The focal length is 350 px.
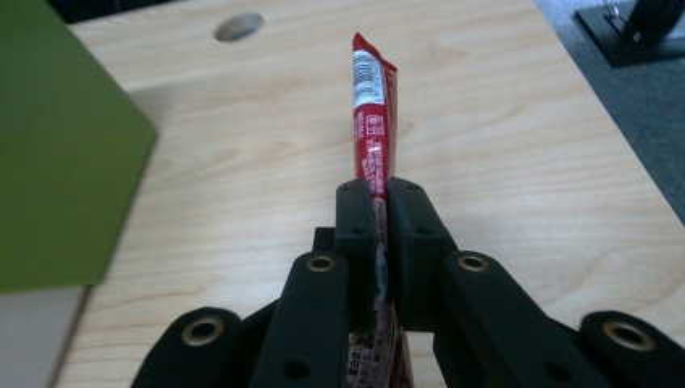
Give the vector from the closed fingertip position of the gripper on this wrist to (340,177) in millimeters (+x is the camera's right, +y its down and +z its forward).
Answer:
(-10, -16, 95)

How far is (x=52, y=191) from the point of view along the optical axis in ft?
0.568

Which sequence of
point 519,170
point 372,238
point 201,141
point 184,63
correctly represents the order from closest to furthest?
point 372,238 < point 519,170 < point 201,141 < point 184,63

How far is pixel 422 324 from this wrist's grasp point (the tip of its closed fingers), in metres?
0.041

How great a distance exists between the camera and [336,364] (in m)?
0.049

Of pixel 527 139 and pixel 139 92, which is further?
pixel 139 92

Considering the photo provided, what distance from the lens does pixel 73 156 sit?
0.187 m

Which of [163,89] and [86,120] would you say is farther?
[163,89]

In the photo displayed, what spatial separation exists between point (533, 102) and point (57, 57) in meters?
0.269

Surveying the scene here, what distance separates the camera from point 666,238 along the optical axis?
0.152m

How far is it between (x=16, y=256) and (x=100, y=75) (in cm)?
11.8

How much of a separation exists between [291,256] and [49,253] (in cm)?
11.5

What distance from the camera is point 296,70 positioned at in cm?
27.7

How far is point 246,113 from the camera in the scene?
0.847 ft

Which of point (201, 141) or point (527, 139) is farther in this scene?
point (201, 141)

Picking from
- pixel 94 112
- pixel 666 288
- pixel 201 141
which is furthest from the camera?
pixel 201 141

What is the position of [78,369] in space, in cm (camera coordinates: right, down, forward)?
(-13.0, 8.7, 17.2)

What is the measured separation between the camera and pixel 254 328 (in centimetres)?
6.5

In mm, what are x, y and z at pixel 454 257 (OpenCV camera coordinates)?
(24, 13, 73)

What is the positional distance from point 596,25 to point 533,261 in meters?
1.276

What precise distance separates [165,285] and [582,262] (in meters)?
0.205

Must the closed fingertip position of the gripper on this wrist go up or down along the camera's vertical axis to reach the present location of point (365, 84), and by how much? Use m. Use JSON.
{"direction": "up", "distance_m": 0.047}

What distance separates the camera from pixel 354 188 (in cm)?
9.7

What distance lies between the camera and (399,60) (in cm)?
25.7

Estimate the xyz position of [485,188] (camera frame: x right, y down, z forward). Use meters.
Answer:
(0.075, -0.003, 0.184)

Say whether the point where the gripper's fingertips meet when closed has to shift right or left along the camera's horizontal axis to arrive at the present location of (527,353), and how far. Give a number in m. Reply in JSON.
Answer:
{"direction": "right", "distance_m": 0.017}

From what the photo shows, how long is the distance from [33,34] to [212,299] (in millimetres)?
161
